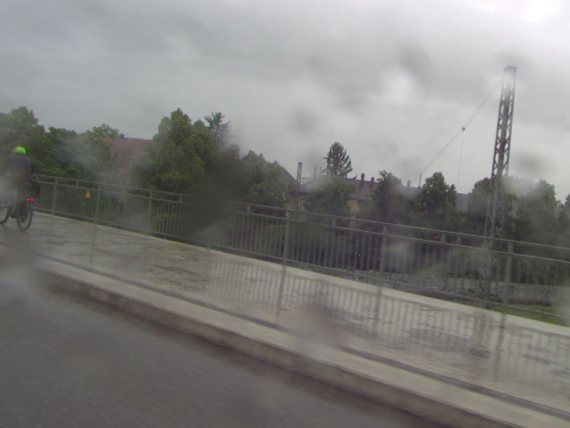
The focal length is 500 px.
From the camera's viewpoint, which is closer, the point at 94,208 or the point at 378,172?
the point at 94,208

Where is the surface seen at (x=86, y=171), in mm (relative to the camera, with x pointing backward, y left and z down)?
(-62125, 22411, -4731)

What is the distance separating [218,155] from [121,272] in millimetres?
66582

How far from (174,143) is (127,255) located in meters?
63.1

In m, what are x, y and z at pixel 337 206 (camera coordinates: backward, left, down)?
(-75.38, -8.00, -1.18)

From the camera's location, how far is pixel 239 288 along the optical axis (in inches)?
308

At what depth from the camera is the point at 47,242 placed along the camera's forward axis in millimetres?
10986

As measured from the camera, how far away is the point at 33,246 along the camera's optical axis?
1015cm

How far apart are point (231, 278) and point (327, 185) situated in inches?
2688

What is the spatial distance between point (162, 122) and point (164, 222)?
62414mm

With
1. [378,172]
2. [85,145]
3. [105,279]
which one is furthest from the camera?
[85,145]

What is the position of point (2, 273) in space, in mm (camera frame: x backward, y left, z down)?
(-8413, 4237, 877)

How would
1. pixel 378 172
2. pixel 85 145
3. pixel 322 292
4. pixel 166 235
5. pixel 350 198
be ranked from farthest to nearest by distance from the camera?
1. pixel 350 198
2. pixel 85 145
3. pixel 378 172
4. pixel 166 235
5. pixel 322 292

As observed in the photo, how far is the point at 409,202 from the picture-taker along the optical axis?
65079 millimetres

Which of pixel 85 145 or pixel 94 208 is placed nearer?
pixel 94 208

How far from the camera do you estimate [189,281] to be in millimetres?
7995

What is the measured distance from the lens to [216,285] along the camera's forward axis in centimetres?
791

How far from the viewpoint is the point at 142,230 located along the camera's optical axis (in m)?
14.3

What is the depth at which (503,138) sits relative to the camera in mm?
17823

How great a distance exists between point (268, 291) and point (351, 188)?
233 feet

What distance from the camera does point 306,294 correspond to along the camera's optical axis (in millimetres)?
8012

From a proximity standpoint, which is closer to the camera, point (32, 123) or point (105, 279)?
point (105, 279)

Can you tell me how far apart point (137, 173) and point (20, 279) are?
65371 mm
